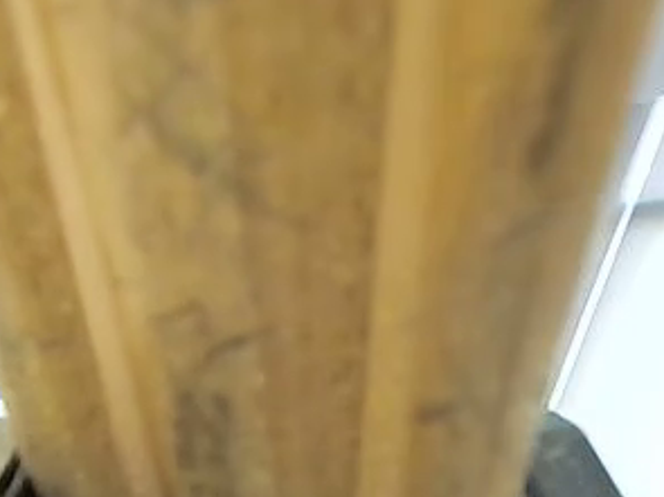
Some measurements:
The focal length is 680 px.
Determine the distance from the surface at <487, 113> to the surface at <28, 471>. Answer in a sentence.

The straight-line distance between the surface at <487, 113> and the surface at <28, 471> is 5.1 cm.

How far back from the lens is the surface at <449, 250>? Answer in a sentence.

The surface at <449, 250> is at a depth of 4.6 cm.

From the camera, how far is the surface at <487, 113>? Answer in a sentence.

The image puts the surface at <487, 113> at a depth of 4.3 cm.

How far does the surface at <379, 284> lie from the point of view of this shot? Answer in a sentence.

Looking through the camera, the surface at <379, 284> is about 4.8 cm away.

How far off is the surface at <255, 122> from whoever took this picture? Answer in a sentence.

Looking through the camera, the surface at <255, 122> is about 4.4 cm away.

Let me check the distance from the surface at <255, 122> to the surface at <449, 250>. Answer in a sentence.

The straight-line distance between the surface at <255, 122> and the surface at <449, 250> is 1.5 cm.

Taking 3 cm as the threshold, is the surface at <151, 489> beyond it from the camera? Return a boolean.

True

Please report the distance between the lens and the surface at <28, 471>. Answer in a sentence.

The estimated depth of the surface at <28, 471> from the camera is 6.0 cm.

